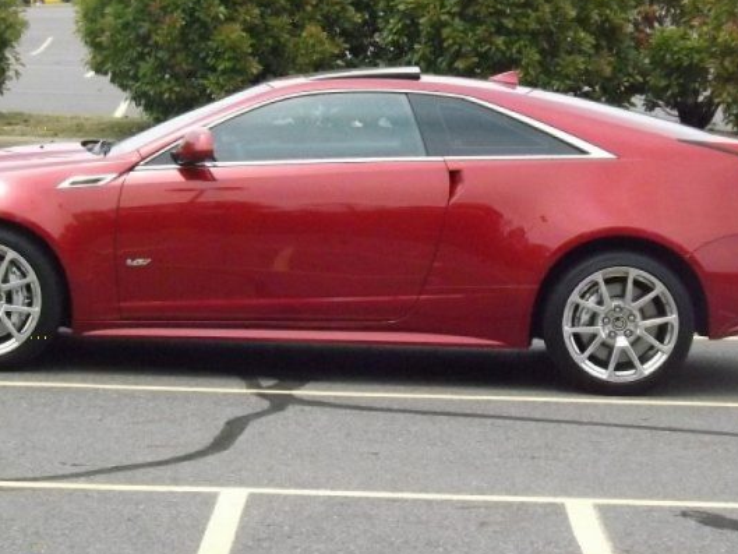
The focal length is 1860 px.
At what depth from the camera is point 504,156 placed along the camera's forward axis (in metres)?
9.22

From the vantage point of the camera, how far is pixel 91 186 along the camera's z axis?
358 inches

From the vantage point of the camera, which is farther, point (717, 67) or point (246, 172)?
point (717, 67)

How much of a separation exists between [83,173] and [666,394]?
3092 mm

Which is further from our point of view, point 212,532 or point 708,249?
point 708,249

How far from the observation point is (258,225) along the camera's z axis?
29.8ft

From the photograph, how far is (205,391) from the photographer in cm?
897

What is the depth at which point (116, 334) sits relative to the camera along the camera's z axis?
920 centimetres

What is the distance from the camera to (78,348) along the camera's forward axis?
10.0 meters

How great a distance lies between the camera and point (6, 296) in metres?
9.12

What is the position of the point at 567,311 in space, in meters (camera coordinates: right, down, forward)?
(0.96, 0.17, 9.08)

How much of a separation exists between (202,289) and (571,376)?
1851mm

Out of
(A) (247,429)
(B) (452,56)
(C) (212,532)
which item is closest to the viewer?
(C) (212,532)

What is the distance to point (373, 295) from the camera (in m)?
9.14

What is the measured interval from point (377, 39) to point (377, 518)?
48.0 ft

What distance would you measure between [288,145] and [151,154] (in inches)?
26.7

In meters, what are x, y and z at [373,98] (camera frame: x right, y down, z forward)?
(0.02, -0.90, 9.34)

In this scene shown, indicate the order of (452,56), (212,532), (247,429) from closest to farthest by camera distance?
(212,532)
(247,429)
(452,56)

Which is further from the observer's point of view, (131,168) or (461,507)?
(131,168)

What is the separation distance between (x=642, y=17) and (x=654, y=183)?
40.0ft

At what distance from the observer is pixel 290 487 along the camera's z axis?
7.16 meters

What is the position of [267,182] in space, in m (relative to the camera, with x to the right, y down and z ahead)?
(-0.50, -0.46, 9.10)

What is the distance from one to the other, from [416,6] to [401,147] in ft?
36.2
